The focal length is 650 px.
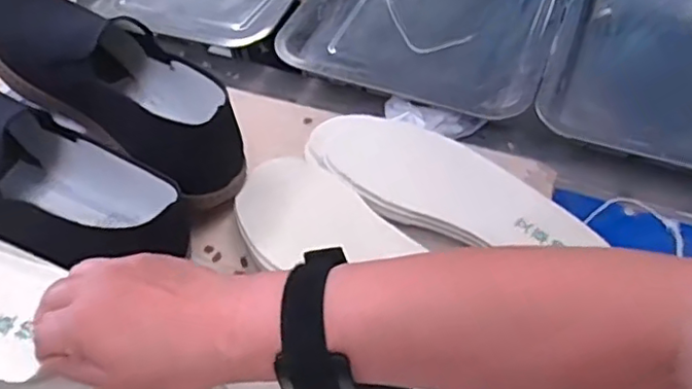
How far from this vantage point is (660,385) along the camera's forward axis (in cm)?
25.3

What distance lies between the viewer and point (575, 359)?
0.264m

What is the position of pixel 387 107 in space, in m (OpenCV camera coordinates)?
(0.042, -0.087, 0.637)

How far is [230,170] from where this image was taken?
0.505 metres

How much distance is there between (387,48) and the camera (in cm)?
67.7

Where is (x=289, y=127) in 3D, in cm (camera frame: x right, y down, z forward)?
(-5.2, -6.4, 61.0)

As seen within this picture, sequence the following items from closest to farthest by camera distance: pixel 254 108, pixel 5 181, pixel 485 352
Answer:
pixel 485 352 → pixel 5 181 → pixel 254 108

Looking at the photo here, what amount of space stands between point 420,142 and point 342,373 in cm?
29.3

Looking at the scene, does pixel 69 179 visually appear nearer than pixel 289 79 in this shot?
Yes

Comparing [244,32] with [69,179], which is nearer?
[69,179]

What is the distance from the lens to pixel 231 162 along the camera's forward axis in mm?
507

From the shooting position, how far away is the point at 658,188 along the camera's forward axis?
0.577 meters

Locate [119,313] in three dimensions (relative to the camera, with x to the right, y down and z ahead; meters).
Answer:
(-0.106, 0.055, 0.317)

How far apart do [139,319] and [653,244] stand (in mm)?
420

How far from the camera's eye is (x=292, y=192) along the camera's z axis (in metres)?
0.529

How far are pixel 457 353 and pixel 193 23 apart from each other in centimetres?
55.1

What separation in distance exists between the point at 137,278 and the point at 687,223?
1.505ft

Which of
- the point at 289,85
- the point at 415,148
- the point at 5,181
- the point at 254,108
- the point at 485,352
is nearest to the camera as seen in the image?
the point at 485,352

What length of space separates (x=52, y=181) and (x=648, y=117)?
551mm

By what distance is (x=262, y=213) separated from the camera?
1.690ft

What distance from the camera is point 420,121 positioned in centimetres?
60.9

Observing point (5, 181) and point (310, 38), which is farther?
point (310, 38)

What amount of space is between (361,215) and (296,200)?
0.184 feet
